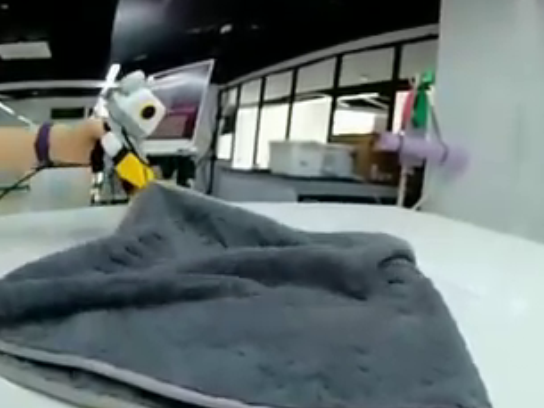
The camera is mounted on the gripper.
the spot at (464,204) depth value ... 100 in.
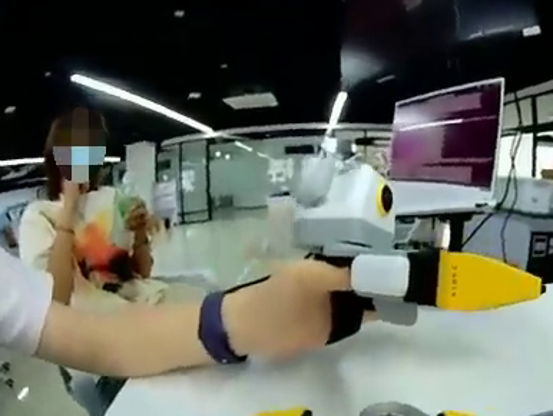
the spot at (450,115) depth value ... 21 in.
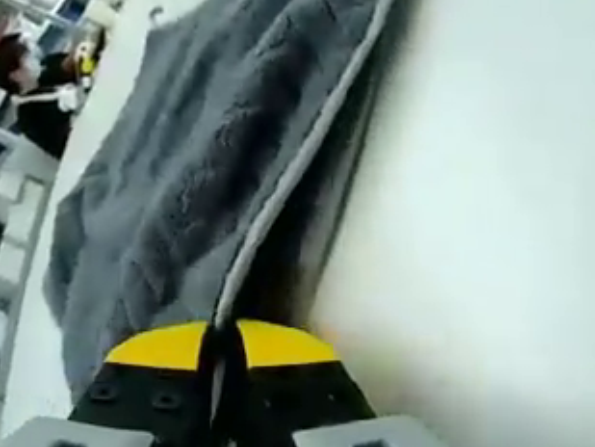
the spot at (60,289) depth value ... 13 in.
